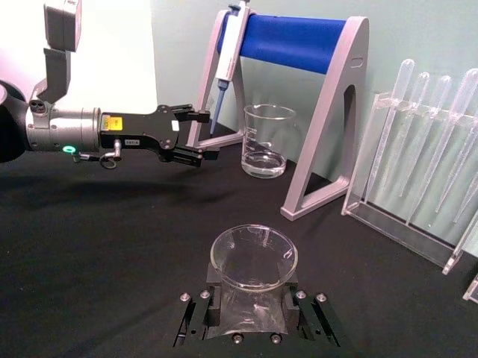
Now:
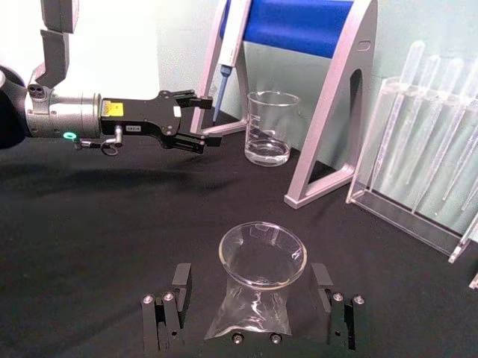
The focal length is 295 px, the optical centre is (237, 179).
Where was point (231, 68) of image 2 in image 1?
[228, 82]
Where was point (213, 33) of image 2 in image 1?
[211, 48]
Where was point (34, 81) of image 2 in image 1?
[36, 97]
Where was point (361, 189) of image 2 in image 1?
[356, 201]
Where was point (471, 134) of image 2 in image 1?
[461, 148]
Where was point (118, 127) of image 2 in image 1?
[117, 141]
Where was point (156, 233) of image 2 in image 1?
[154, 245]
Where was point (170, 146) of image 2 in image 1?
[168, 160]
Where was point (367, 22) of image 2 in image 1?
[359, 40]
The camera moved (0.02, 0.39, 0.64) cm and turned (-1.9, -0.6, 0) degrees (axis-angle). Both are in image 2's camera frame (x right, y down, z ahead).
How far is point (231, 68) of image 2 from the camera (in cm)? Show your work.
In image 1: (228, 82)
Lens distortion: small
Without the rotation = (228, 82) rotated by (1.9, 0.6, 0) degrees = (231, 71)
Parallax in y = 71 - 68 = 3 px, too small to triangulate
Depth ≈ 50.0 cm
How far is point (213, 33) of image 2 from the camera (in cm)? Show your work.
In image 1: (211, 48)
Lens distortion: small
Without the rotation = (211, 48) rotated by (1.9, 0.6, 0) degrees = (214, 36)
Parallax in y = 36 - 33 = 3 px, too small to triangulate
Depth ≈ 52.8 cm
